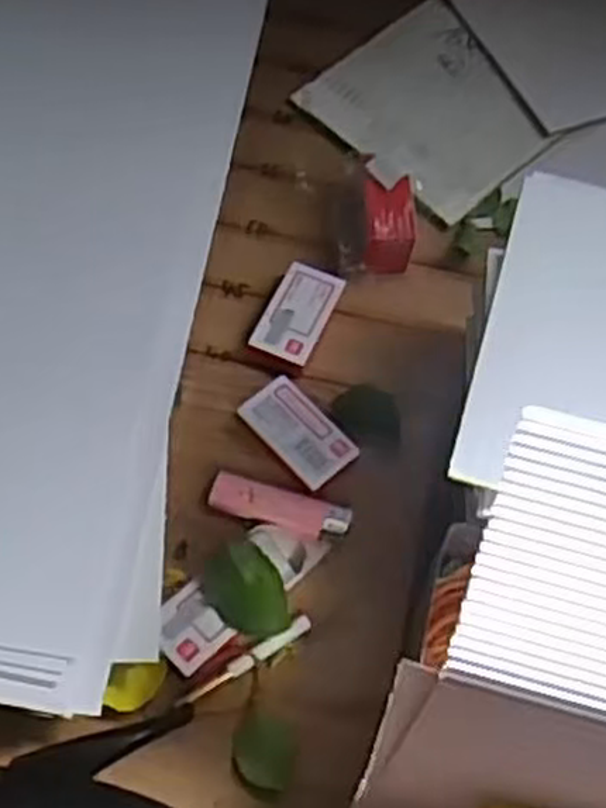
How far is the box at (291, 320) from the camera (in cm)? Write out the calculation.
Opposite edges: (319, 269), (276, 358)
Actual size ≈ 6.2 cm
Apparent size = √((319 - 276)² + (358 - 269)²) = 99 px
Focal length ≈ 1020 px
Distance = focal length · actual size / apparent size = 1020 · 6.2 / 99 = 63.9 cm
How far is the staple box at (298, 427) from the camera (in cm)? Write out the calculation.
Opposite edges: (258, 390), (339, 472)
Actual size ≈ 6.7 cm
Apparent size = √((339 - 258)² + (472 - 390)²) = 115 px
Distance = focal length · actual size / apparent size = 1020 · 6.7 / 115 = 59.4 cm
